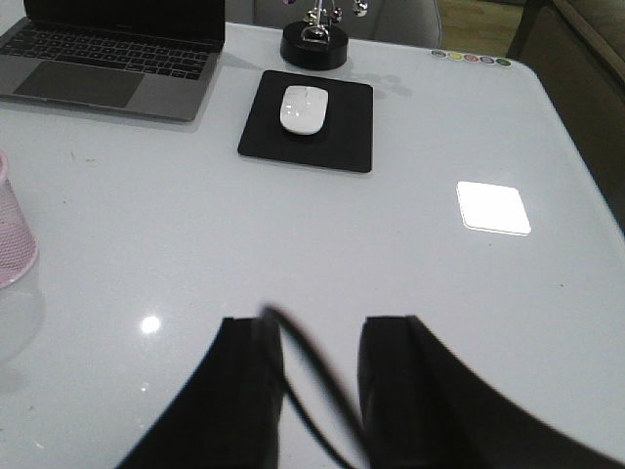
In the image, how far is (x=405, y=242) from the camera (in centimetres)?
50.3

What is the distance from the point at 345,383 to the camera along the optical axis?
38.6 centimetres

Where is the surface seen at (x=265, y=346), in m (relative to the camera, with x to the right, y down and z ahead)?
(-0.009, 0.025, 0.097)

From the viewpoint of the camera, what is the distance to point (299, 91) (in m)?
0.65

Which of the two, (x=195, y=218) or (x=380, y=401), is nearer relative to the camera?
(x=380, y=401)

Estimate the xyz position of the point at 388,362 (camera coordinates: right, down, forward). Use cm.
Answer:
(1.6, 2.7, 9.5)

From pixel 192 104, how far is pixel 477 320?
1.401 feet

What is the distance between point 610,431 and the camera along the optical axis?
0.38 metres

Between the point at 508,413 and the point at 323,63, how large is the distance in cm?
71.1

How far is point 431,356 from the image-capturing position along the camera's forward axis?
89 millimetres

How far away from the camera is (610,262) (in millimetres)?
515

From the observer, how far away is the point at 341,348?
0.41 m

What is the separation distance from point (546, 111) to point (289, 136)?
399 mm

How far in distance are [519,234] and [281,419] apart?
0.33 metres

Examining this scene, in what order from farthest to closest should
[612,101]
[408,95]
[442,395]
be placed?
[612,101]
[408,95]
[442,395]

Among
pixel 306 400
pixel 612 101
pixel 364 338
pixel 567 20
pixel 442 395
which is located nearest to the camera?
pixel 442 395

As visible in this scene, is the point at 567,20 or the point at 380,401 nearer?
the point at 380,401

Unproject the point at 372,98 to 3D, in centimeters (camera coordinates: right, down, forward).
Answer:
(9.1, -17.9, 69.1)

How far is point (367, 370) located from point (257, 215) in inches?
16.44

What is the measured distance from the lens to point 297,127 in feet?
1.95

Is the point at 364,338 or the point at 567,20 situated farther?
the point at 567,20

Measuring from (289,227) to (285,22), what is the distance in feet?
1.92

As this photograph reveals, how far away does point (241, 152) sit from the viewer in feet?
1.89
